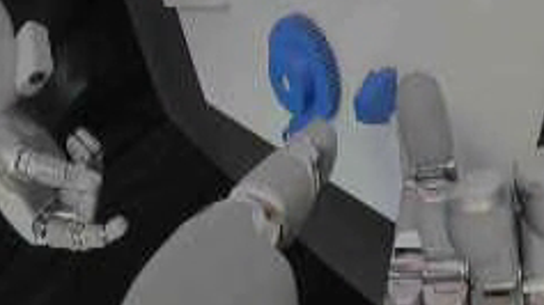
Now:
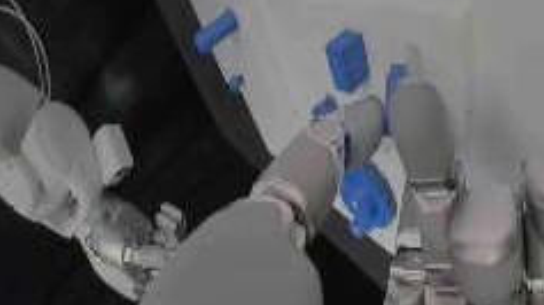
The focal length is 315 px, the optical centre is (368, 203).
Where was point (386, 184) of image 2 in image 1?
[324, 46]
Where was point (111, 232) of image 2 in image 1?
[10, 136]
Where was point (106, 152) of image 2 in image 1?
[26, 52]
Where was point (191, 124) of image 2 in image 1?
[141, 120]
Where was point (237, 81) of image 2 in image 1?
out of view
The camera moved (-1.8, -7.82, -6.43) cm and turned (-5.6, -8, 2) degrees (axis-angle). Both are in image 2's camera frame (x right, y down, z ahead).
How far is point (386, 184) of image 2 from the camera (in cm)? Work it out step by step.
Same point in image 1: (324, 46)
Lens distortion: too large to triangulate
Depth by eye ≈ 23.2 cm
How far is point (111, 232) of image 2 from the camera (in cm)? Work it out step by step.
Same point in image 1: (10, 136)
Lens distortion: too large to triangulate
Depth by eye ≈ 26.6 cm
